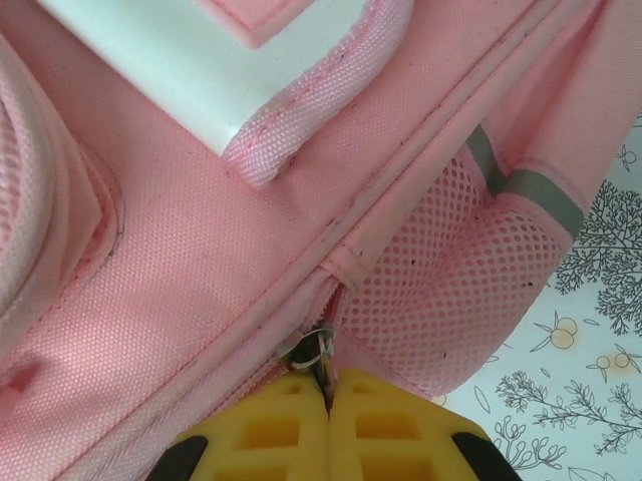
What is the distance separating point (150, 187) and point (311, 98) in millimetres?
42

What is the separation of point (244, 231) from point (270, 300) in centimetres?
1.7

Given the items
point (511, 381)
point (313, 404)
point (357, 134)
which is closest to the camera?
point (313, 404)

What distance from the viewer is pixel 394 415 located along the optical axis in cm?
7.1

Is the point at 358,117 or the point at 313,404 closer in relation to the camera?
the point at 313,404

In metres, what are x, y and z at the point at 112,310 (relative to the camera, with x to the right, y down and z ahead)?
(-0.045, 0.015, 0.083)

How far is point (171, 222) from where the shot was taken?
3.47 inches

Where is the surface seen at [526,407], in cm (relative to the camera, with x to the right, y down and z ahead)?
(9.5, 7.8, 18.2)

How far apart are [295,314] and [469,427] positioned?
4.1 cm

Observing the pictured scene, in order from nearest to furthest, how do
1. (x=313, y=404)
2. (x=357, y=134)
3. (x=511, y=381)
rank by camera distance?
(x=313, y=404) → (x=357, y=134) → (x=511, y=381)

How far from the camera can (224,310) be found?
8.5 centimetres

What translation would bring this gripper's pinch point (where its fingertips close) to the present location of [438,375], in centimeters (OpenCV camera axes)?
(3.1, 0.3, 1.7)

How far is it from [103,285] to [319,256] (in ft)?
0.155

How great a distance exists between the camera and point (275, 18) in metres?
0.087

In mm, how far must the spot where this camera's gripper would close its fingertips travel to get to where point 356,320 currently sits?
19

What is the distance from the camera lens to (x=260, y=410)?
71 millimetres

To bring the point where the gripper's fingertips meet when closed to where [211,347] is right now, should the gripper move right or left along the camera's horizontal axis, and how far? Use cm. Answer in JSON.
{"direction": "left", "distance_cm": 2.5}

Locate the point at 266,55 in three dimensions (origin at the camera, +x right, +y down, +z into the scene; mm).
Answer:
(-13, -41, 86)

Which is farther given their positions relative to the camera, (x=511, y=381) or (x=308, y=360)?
(x=511, y=381)

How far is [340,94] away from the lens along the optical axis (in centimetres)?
8.8

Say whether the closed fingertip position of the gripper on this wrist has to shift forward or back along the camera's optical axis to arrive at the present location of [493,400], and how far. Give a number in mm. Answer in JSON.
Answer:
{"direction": "forward", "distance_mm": 88}

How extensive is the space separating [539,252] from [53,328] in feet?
0.413

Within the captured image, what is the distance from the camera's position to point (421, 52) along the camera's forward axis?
0.317 feet

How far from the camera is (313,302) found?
0.294 ft

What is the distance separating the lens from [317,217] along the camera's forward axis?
90 mm

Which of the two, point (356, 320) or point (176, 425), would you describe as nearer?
point (176, 425)
